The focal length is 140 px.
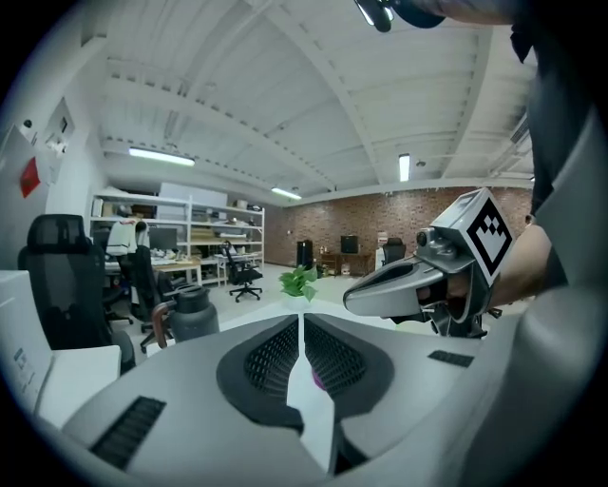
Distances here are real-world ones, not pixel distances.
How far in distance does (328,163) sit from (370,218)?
204.9 cm

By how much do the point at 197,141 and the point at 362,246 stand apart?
479.6 cm

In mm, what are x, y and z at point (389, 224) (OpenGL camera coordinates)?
(2506, 472, -3745)

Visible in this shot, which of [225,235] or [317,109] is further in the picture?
[225,235]

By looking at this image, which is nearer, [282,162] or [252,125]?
[252,125]

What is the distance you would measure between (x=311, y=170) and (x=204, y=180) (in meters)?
2.754

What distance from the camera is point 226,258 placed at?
2850 mm

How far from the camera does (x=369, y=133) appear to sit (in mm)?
1951

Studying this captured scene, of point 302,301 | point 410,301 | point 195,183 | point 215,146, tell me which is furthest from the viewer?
point 195,183

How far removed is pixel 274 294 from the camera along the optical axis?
280.9 cm

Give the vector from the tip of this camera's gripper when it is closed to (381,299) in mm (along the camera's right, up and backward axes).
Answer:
(69, -3, -14)

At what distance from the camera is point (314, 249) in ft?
16.115

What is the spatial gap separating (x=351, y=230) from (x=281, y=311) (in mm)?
4054

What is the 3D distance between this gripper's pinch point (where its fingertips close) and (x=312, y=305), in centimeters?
68.7

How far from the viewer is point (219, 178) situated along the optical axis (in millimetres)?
3405

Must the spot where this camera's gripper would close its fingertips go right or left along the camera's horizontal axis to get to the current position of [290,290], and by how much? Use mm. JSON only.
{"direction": "left", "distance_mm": 64}

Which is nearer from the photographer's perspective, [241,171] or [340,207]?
[241,171]

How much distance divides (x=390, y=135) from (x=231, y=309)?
392.2 centimetres

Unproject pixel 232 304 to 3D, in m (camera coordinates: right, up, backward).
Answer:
(-1.177, -1.076, -2.176)

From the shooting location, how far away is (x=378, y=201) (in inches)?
154.74

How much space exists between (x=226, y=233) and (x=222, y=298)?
1607mm

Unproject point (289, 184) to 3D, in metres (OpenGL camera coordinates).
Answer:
(-0.404, 1.844, -4.418)

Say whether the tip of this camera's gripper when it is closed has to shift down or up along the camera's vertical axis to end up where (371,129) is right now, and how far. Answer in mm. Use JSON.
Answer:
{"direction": "up", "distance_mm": 1869}

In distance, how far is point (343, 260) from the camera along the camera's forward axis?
4.205 metres

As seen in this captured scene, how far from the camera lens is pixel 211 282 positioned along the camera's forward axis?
10.165ft

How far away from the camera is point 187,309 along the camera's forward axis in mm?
278

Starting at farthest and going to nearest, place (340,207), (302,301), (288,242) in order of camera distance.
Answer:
(288,242) > (340,207) > (302,301)
